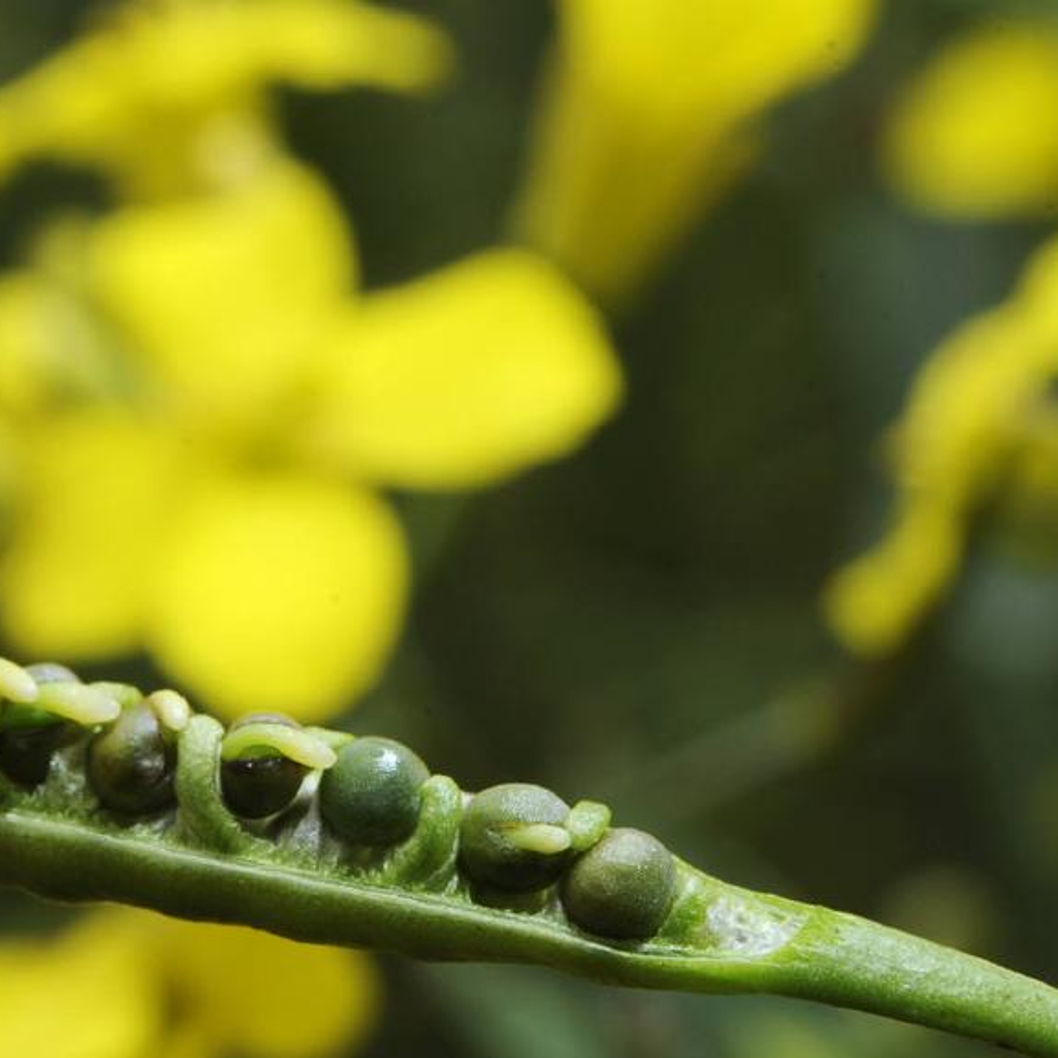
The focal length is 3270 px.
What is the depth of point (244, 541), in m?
0.082
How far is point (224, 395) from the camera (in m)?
0.086
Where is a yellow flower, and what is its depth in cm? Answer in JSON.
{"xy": [255, 429], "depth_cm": 8.5}
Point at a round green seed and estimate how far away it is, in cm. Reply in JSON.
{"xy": [514, 837], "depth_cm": 5.3}
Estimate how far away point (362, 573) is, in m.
0.081
